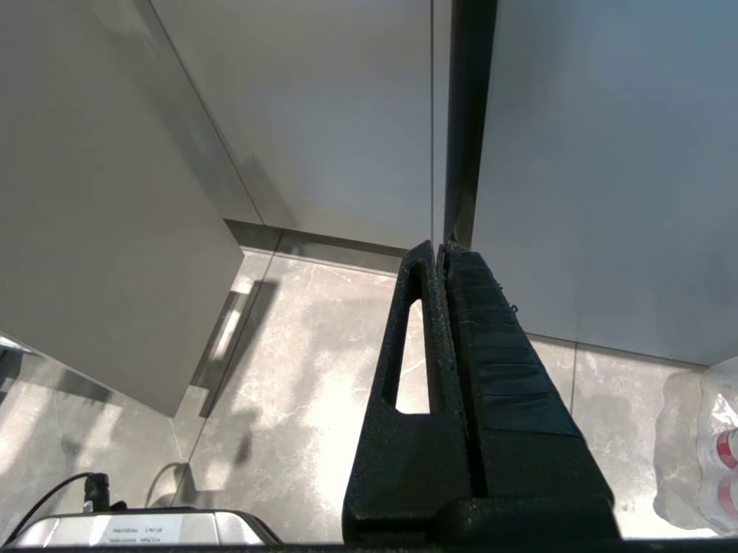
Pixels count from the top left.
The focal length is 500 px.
For the spot at pixel (491, 84) and the spot at pixel (144, 266), whose distance to the camera is larger? -> spot at pixel (144, 266)
Please tell me the depth of the spot at pixel (84, 268) as seen from the camera. Measure in cm. Digits only. -> 56.7
From where the camera sits, does the spot at pixel (253, 355) lie nearer than the spot at pixel (394, 125)? Return a boolean. -> false
